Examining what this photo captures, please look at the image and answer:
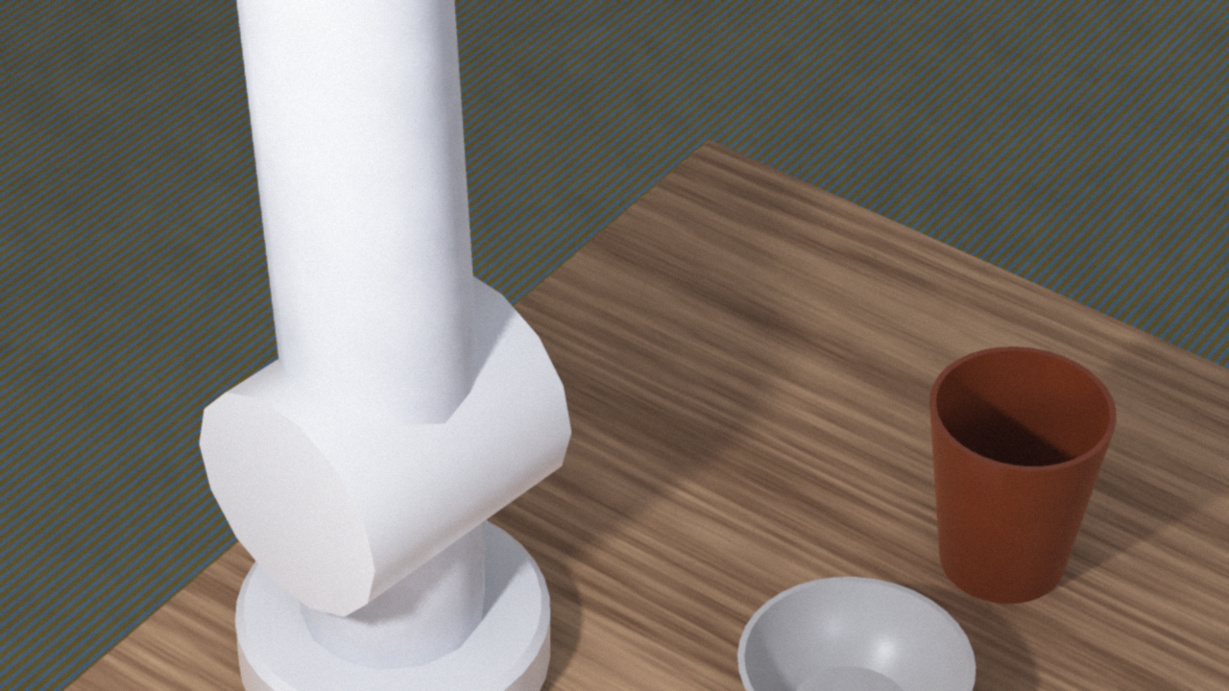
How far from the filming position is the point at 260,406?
128.7cm

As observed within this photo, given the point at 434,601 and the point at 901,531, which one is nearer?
the point at 434,601

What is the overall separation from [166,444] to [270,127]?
168.3cm

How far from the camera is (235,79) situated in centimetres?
329.2

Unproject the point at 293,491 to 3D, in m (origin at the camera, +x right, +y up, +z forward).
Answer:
(-0.133, -0.061, 1.303)

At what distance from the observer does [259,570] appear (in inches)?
56.11

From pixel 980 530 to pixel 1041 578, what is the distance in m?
0.046

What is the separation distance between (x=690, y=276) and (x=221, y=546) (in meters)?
1.205

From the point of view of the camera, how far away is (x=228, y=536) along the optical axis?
277.5 centimetres

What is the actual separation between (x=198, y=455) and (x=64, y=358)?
7.50 inches

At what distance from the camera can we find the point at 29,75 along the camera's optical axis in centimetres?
329.1

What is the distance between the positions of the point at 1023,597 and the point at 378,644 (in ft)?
1.010

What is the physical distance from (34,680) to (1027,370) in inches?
54.64

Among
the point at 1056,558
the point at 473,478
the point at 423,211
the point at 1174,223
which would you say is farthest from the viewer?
the point at 1174,223

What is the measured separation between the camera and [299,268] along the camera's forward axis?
1.248 meters

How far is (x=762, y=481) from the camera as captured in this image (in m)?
1.527

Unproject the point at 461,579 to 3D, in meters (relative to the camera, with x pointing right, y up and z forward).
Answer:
(-0.066, -0.101, 1.366)

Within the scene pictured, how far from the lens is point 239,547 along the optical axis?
148.6 cm

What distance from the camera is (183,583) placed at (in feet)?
8.957

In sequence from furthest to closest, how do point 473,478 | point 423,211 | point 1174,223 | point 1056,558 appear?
1. point 1174,223
2. point 1056,558
3. point 473,478
4. point 423,211

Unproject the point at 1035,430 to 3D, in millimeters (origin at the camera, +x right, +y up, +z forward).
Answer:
(198, -40, 1476)

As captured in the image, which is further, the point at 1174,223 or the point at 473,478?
the point at 1174,223

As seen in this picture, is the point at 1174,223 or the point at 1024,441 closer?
the point at 1024,441
